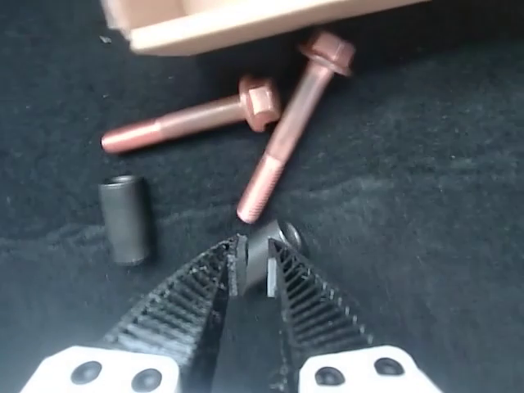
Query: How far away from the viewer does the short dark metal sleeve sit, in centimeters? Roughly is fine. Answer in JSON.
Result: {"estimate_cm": 16}
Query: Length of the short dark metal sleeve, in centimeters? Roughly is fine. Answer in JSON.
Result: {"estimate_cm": 4}
